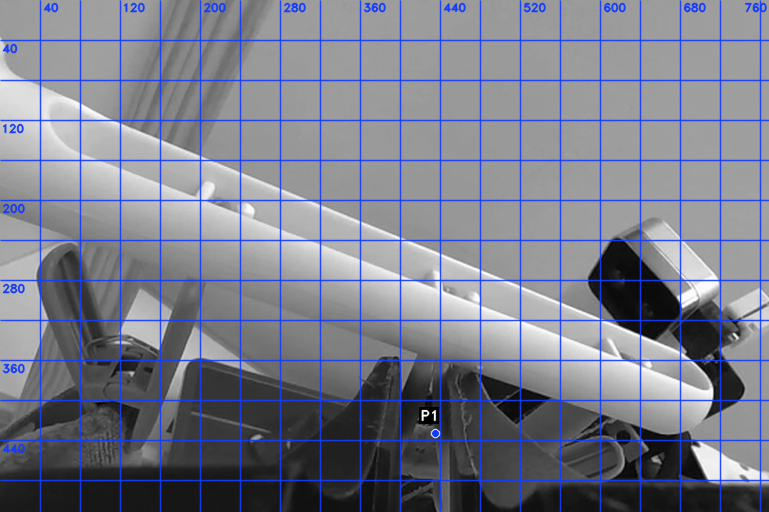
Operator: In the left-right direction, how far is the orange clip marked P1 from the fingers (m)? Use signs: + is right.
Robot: +0.003
